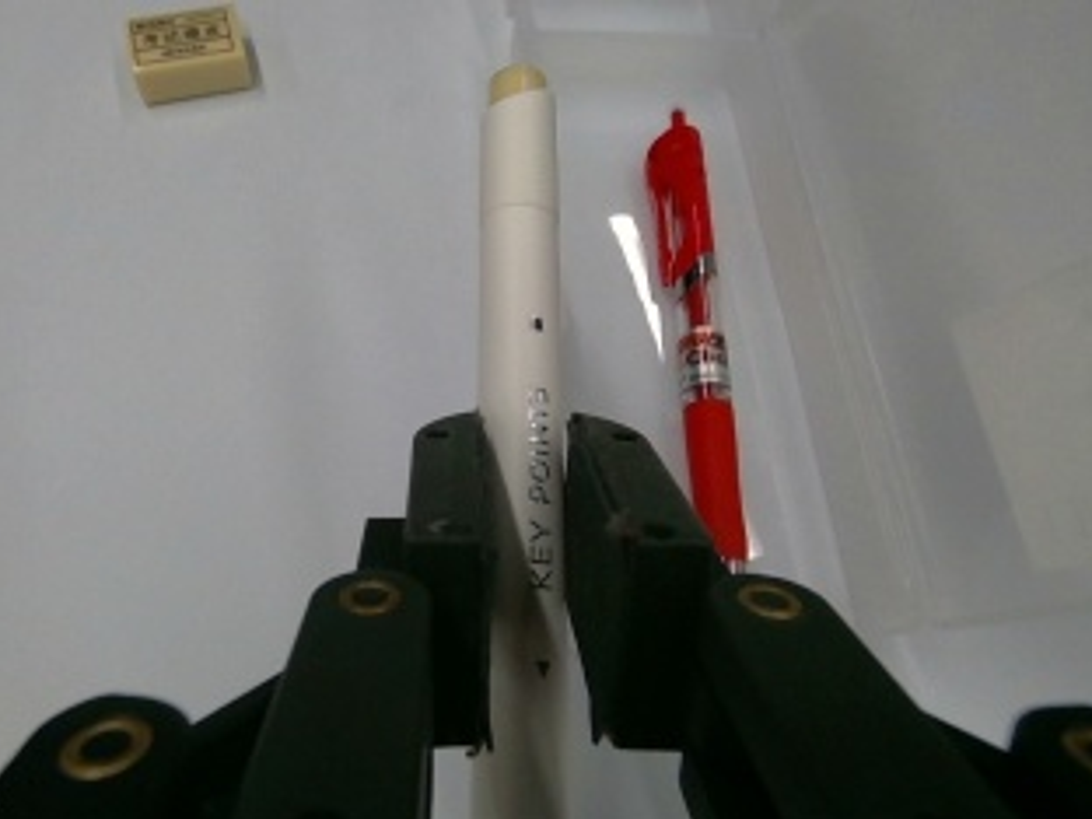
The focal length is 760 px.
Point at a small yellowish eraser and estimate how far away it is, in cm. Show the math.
Location: (187, 43)
Edges: (135, 62), (242, 45)
Size in the image = √((242 - 135)² + (62 - 45)²) = 108 px
Real size ≈ 3.0 cm
Distance from the camera = focal length × real size / size in the image = 760 × 3.0 / 108 = 21.1 cm
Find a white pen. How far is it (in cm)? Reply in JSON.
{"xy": [516, 771], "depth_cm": 8.0}
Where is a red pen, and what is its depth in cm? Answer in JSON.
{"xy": [677, 152], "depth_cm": 21.2}
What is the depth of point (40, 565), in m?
0.17
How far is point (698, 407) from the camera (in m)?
0.18
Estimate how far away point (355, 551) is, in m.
0.17
